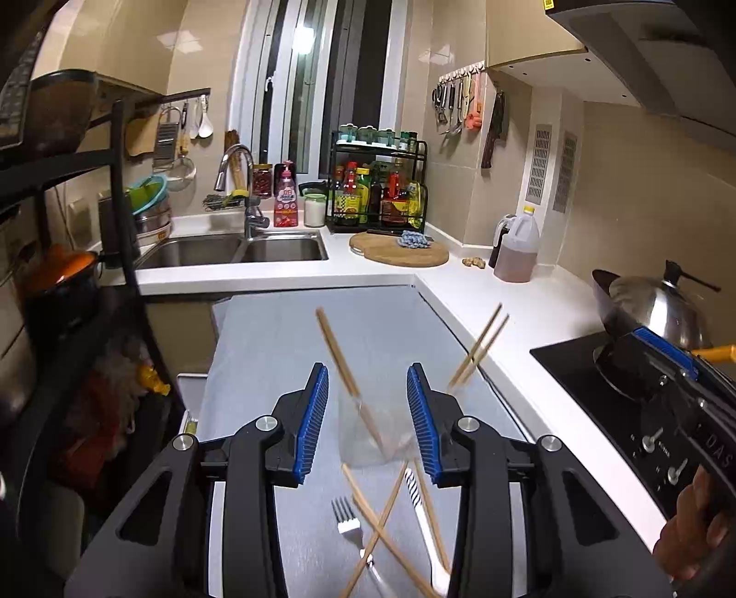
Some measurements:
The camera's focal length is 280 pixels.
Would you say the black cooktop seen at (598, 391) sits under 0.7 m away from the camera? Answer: Yes
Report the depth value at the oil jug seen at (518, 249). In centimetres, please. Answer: 78.7 cm
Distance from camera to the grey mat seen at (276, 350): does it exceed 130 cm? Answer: No
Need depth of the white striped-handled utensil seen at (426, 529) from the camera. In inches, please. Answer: 9.9 in
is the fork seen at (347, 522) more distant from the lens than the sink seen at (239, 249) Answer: No
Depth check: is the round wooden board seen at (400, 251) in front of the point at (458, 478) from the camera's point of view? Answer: No
